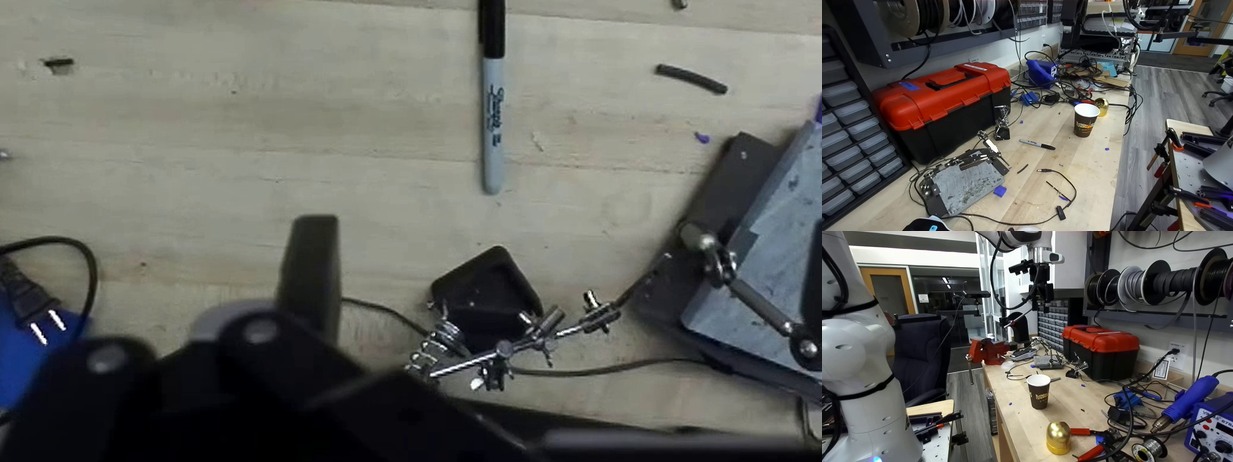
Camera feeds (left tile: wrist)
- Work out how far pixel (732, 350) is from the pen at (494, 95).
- about 0.239 meters
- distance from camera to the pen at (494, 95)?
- about 0.493 meters
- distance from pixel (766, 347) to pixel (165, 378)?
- about 0.514 meters
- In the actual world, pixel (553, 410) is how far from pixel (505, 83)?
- about 0.239 meters
